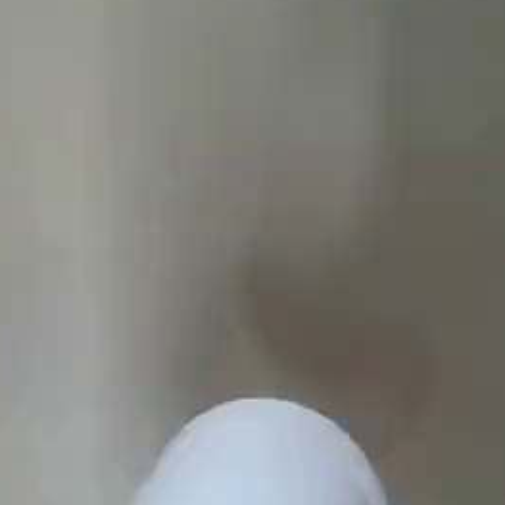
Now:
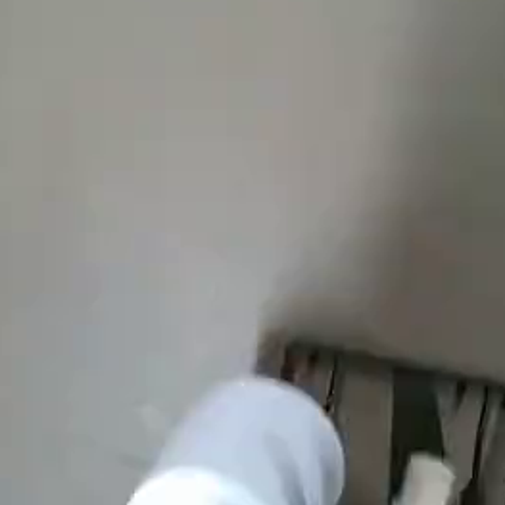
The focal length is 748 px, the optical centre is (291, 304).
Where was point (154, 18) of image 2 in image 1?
[309, 91]
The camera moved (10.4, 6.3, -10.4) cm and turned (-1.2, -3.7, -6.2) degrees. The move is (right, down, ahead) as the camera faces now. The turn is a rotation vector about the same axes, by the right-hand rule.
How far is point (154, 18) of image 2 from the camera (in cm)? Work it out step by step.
Match in image 1: (309, 91)
Lens distortion: small
With the camera's turn undone = (309, 91) rotated by (1.2, 3.7, 6.2) degrees = (382, 79)
Disparity in x = 382 - 154 = 228 px
Pixels from centre = 382 - 291 = 91 px
Depth = (focal length * move right - pixels from centre * move ahead) / disparity = (748 * 10.4 - 91 * (-10.4)) / 228 = (7779.2 - (-946.4)) / 228 = 8725.6 / 228 = 38.3 cm
